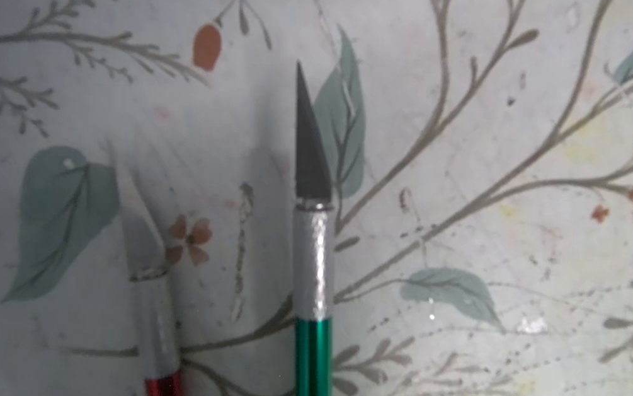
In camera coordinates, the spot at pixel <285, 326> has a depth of 3.7 in.
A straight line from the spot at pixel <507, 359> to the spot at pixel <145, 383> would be 3.3 in long.
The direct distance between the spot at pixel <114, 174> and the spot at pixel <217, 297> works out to 1.3 in.
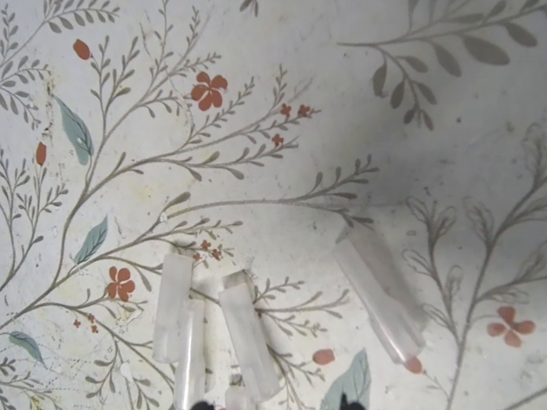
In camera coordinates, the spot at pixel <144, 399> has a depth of 7.0 in.
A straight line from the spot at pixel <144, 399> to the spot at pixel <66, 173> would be 4.0 in long.
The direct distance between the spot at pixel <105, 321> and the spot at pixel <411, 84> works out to 6.3 in.
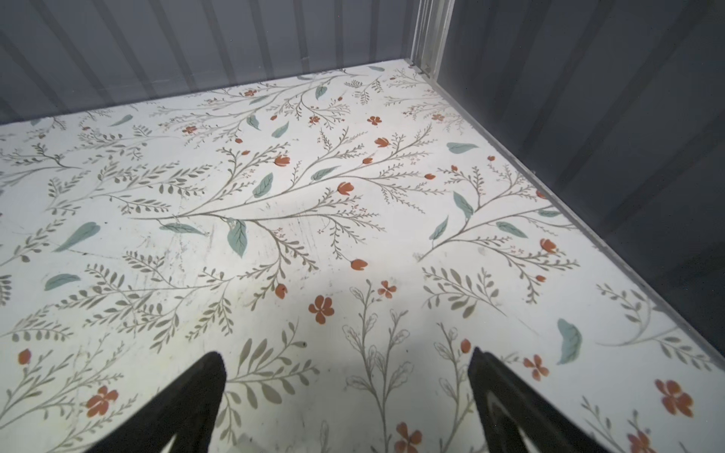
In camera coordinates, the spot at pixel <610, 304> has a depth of 6.6 in.
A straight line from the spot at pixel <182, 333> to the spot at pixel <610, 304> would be 10.9 in long.
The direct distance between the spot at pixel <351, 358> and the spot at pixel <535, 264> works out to 5.8 in.
